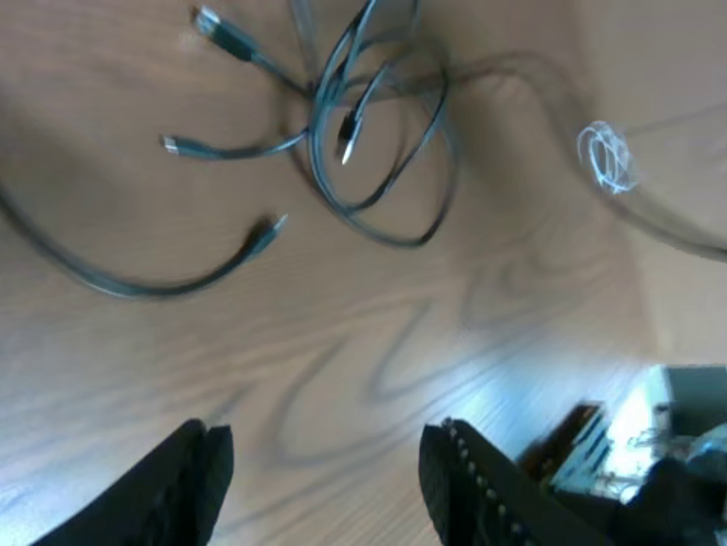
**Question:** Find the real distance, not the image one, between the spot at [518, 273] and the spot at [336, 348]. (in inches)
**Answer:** about 11.6 in

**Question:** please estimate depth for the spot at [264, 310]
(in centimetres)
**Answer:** about 30.3 cm

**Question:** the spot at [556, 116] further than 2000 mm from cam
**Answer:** no

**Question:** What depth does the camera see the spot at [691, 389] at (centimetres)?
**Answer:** about 344.5 cm

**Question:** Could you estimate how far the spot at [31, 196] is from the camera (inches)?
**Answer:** about 8.5 in

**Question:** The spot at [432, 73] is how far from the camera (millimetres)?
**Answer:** about 490 mm

